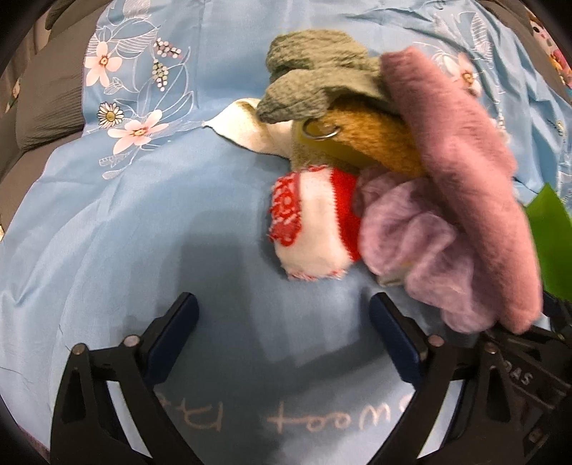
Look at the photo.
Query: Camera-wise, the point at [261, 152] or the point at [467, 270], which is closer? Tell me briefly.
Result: Should be the point at [467, 270].
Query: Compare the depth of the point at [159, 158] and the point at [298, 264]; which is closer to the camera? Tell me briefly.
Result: That's the point at [298, 264].
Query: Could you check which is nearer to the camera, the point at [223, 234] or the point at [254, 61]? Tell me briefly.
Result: It looks like the point at [223, 234] is nearer.
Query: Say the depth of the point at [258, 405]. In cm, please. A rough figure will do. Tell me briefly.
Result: Roughly 8 centimetres.
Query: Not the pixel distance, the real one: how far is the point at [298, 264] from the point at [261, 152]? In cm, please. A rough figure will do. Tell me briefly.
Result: 13 centimetres
